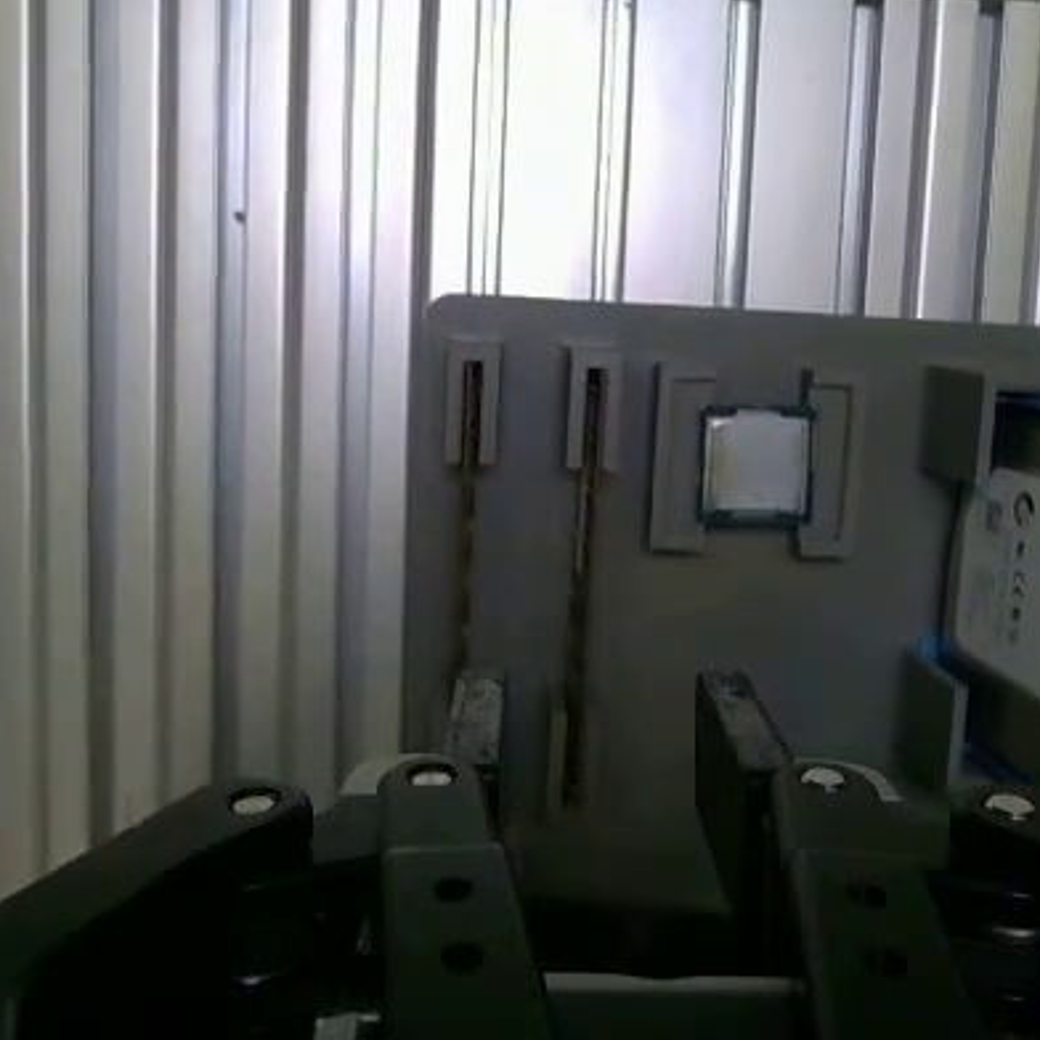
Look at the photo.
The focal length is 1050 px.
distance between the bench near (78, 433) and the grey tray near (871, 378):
25 centimeters.
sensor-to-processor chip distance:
32 centimeters.
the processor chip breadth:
3 centimeters.
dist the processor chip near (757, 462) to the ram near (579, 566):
6 centimeters.
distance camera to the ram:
33 centimeters.
